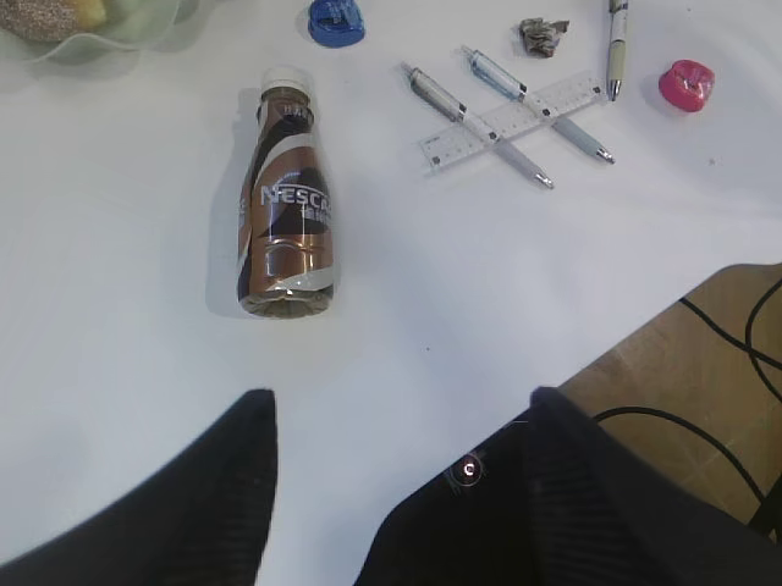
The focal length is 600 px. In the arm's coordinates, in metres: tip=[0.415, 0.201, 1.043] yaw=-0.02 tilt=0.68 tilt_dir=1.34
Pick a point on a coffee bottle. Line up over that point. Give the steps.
Coffee bottle: pixel (286, 255)
Going straight down, the gripper lands at: (322, 447)
Offset right in the picture ≈ -0.029 m
Offset up in the picture ≈ 0.105 m
Picture right, in the arm's axes = (cos(yaw), sin(yaw)) = (cos(-0.02), sin(-0.02)) = (1.000, -0.020)
Picture up, in the arm's axes = (-sin(yaw), cos(yaw)) = (0.020, 1.000)
Move = offset right · picture right + offset up · picture up = -0.029 · (1.000, -0.020) + 0.105 · (0.020, 1.000) = (-0.027, 0.106) m
Goal = tip + move = (0.415, 0.201) + (-0.027, 0.106) = (0.388, 0.307) m
Distance to move = √((-0.027)² + 0.106²) = 0.109 m
Lined up before the move (within 0.02 m)? 0.109 ≥ 0.02, so no
